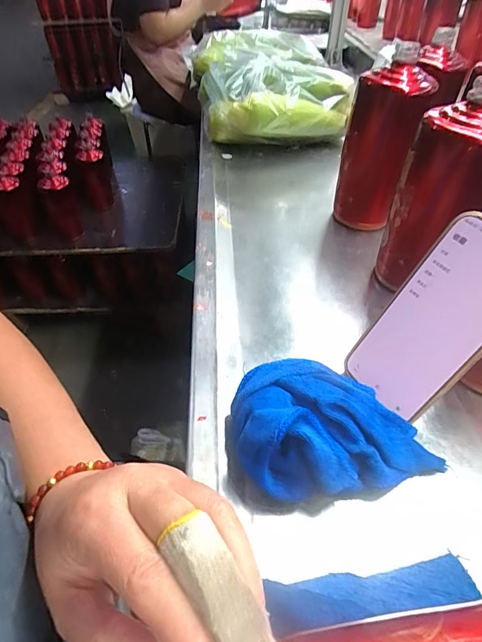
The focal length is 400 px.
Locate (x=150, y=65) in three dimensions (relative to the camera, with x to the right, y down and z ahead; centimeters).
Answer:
(-28.5, -80.9, 125.5)

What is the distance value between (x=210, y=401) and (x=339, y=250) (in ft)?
0.902

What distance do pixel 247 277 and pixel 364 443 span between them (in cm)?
23.9

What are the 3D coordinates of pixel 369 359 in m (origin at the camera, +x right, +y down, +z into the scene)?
(0.108, 0.032, 0.333)

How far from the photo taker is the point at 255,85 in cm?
62.6

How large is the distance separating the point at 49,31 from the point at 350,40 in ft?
5.835

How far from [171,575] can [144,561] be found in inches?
0.47

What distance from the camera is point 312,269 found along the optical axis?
46.4 centimetres

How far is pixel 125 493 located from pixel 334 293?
315mm

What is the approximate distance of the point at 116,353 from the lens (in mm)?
1261

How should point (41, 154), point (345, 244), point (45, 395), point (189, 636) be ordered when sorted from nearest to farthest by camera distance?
point (189, 636) < point (45, 395) < point (345, 244) < point (41, 154)

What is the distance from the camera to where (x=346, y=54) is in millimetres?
1106

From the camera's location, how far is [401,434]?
11.32 inches

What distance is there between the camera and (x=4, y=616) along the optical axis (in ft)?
0.588

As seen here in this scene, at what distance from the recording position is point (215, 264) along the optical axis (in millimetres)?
458

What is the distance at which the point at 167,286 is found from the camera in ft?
3.848

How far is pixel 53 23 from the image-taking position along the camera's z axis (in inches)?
79.15

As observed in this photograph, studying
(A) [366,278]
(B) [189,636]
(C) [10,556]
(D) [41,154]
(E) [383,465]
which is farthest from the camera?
(D) [41,154]

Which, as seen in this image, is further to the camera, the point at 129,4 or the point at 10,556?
the point at 129,4

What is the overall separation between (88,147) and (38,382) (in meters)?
1.024

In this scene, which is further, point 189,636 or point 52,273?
point 52,273

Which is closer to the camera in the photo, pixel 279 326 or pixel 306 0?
pixel 279 326

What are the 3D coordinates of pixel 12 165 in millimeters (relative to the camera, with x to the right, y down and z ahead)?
(-599, -408, 1039)
